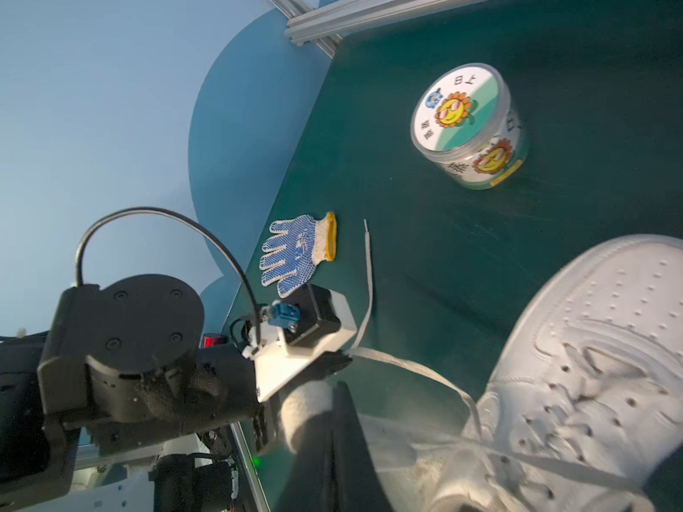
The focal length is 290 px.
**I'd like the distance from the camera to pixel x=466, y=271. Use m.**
About 0.306 meters.

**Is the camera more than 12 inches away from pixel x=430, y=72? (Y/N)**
Y.

